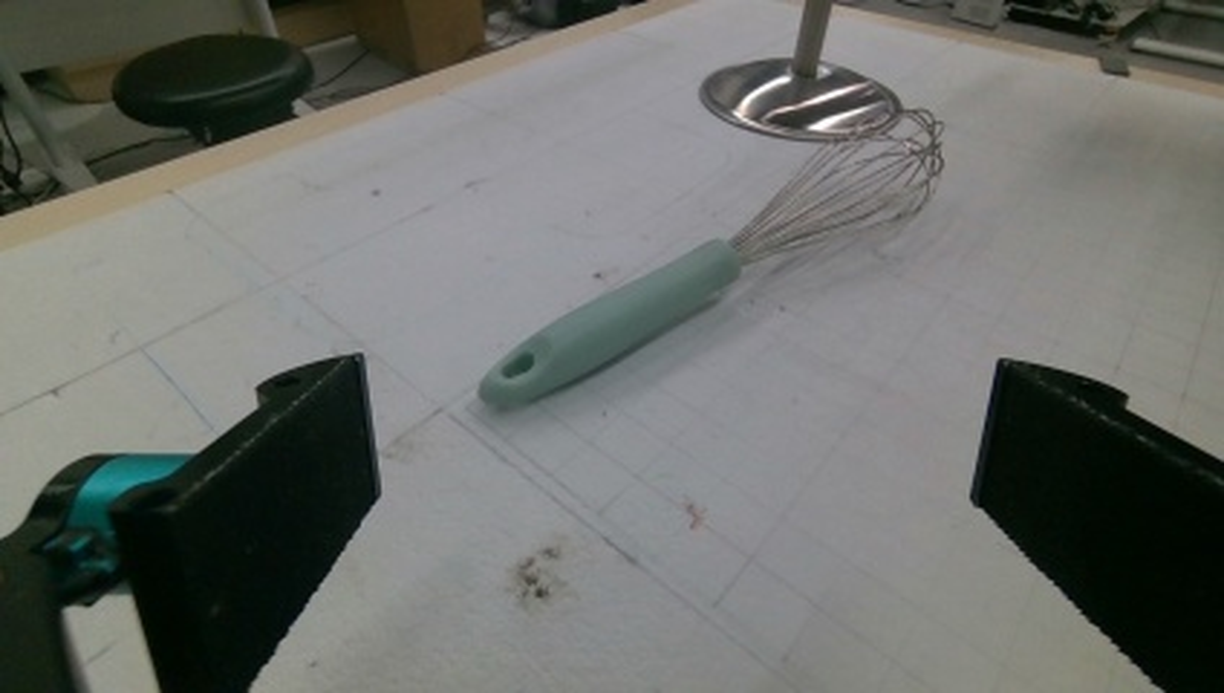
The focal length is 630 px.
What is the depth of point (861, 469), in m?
0.228
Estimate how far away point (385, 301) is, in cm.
29.4
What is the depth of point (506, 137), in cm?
42.4
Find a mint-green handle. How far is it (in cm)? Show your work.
Pixel: (636, 310)
Endpoints: (595, 302), (622, 350)
Apparent size = √((622 − 595)² + (350 − 302)²) = 55 px
Real size ≈ 2.3 cm
Distance from the camera = focal length × real size / apparent size = 630 × 2.3 / 55 = 26.3 cm
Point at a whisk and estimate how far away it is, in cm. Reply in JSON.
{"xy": [864, 180], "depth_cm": 38.7}
